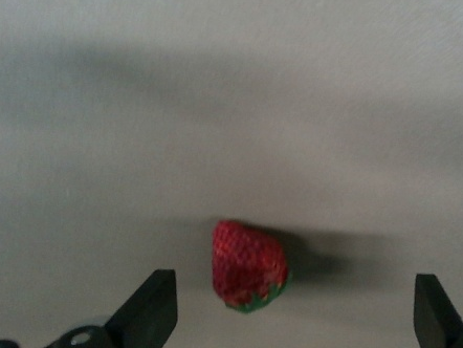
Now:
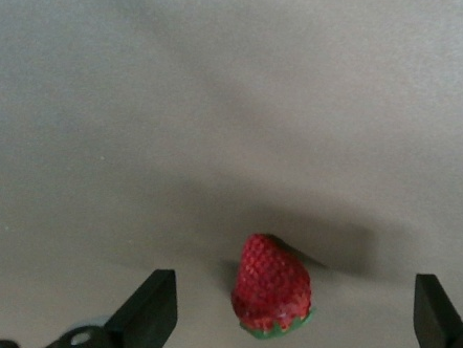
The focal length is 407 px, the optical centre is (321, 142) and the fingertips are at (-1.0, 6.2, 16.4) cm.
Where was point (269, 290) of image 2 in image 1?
[239, 266]
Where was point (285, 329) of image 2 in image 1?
[264, 298]
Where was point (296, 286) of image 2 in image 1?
[264, 256]
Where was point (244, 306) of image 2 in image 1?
[221, 286]
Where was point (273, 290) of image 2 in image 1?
[243, 265]
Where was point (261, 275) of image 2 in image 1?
[229, 254]
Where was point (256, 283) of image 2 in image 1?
[226, 263]
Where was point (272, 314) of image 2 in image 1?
[248, 286]
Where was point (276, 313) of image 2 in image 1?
[250, 285]
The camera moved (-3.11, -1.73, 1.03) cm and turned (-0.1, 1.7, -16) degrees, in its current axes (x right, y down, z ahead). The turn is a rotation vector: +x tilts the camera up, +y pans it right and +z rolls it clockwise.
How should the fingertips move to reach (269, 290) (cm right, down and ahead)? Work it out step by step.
In image 1: (239, 266)
Lens distortion: small
With the camera's turn undone = (239, 266) rotated by (0.1, -1.7, 16) degrees = (195, 237)
Disparity in x = 195 - 269 = -74 px
Pixels from centre = 195 - 321 = -126 px
Depth = (focal length * move right - pixels from centre * move ahead) / disparity = (407 * (-3.11) - (-126) * 1.03) / (-74) = (-1265.77 - (-129.78)) / (-74) = -1135.99 / (-74) = 15.4 cm
Right of the camera = (x - centre x) * depth / focal length = (269 - 321) * 15.4 / 407 = -2.0 cm
Down from the camera = (y - centre y) * depth / focal length = (290 - 142) * 15.4 / 407 = 5.6 cm
Offset = (right, down, depth) - fingertips = (-2.0, 5.6, 15.4) - (-1.0, 6.2, 16.4) = (-1.0, -0.6, -1.0) cm
Is that point where the fingertips would close? yes
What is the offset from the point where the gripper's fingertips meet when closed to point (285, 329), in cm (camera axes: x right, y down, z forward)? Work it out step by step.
In image 1: (264, 298)
Lens distortion: small
With the camera's turn undone = (264, 298) rotated by (0.1, -1.7, 16) degrees = (211, 275)
Disparity in x = 211 - 285 = -74 px
Pixels from centre = 211 - 321 = -110 px
Depth = (focal length * move right - pixels from centre * move ahead) / disparity = (407 * (-3.11) - (-110) * 1.03) / (-74) = (-1265.77 - (-113.3)) / (-74) = -1152.47 / (-74) = 15.6 cm
Right of the camera = (x - centre x) * depth / focal length = (285 - 321) * 15.6 / 407 = -1.4 cm
Down from the camera = (y - centre y) * depth / focal length = (329 - 142) * 15.6 / 407 = 7.2 cm
Offset = (right, down, depth) - fingertips = (-1.4, 7.2, 15.6) - (-1.0, 6.2, 16.4) = (-0.4, 1.0, -0.8) cm
Is that point where the fingertips would close? yes
